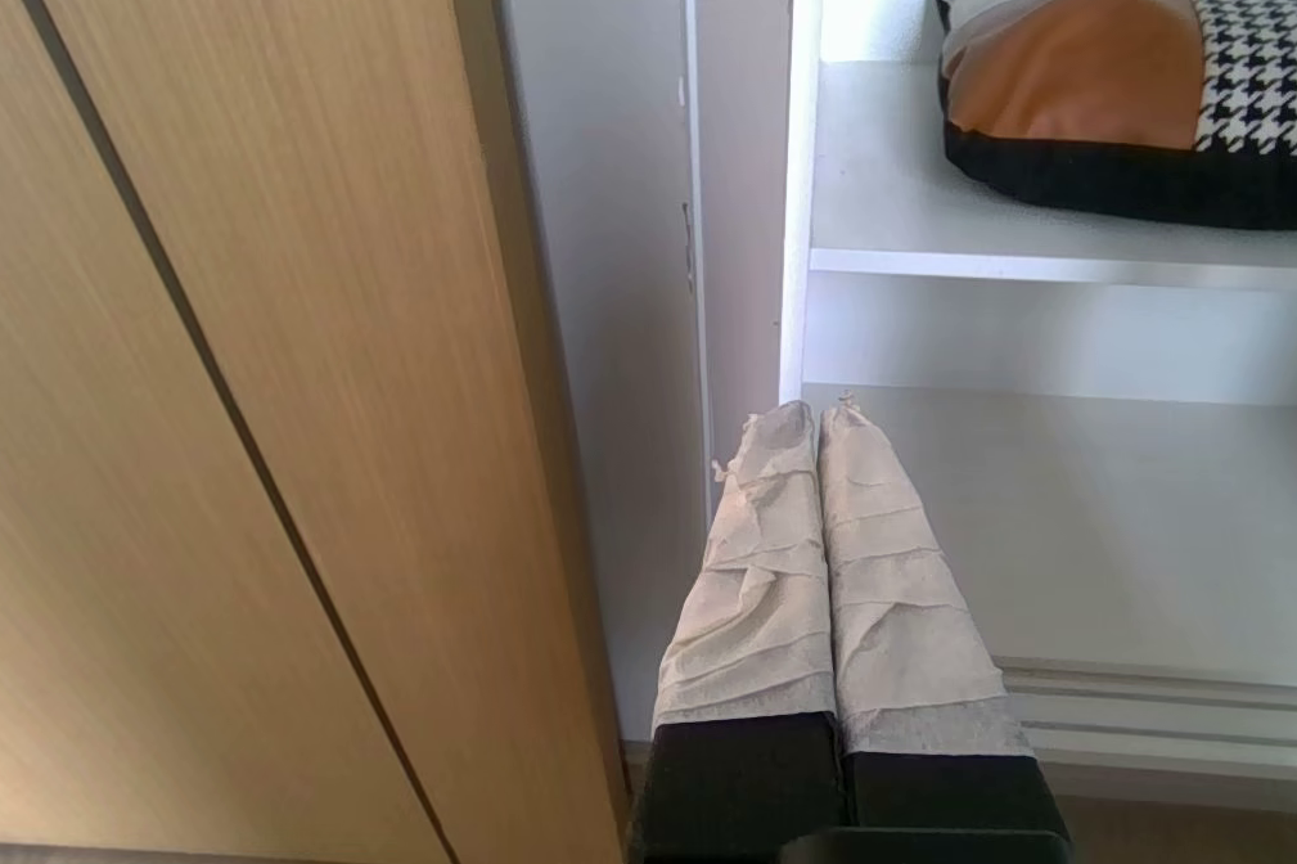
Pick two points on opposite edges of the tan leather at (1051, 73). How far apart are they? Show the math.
Physical span ~ 16.5 cm
Endpoints: (950, 73), (1203, 73)
Apparent span = 1203 - 950 = 253 px
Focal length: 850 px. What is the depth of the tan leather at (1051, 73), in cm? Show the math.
Distance = focal length * physical span / apparent span = 850 * 16.5 / 253 = 55.4 cm
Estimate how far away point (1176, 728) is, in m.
0.772
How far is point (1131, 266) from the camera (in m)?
0.572
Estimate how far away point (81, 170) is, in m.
0.297
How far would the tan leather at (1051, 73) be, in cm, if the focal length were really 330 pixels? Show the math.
Distance = focal length * physical span / apparent span = 330 * 16.5 / 253 = 21.5 cm
